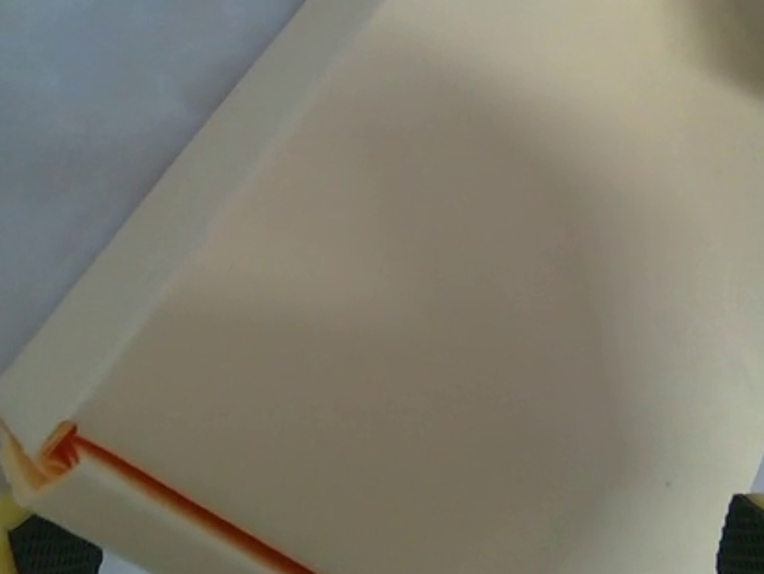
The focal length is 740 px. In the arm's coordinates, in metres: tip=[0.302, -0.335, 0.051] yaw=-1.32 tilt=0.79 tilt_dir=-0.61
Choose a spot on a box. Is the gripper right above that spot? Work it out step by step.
Box: at (472, 273)
Spot straight below the gripper: (409, 525)
Gap right in the image ~ 0.009 m
Gap up in the image ~ 0.032 m
Image right, in the arm's axes = (cos(yaw), sin(yaw)) = (cos(-1.32), sin(-1.32)) = (0.248, -0.969)
Image up, in the arm's axes = (-sin(yaw), cos(yaw)) = (0.969, 0.248)
Move = gap right * image right + gap up * image up = 0.009 * (0.248, -0.969) + 0.032 * (0.969, 0.248) = (0.033, -0.001) m
Target = tip + move = (0.302, -0.335) + (0.033, -0.001) = (0.335, -0.336) m
Length of the move = sqrt(0.033**2 + (-0.001)**2) = 0.033 m
Lined up (within 0.02 m)? 0.033 >= 0.02, so no
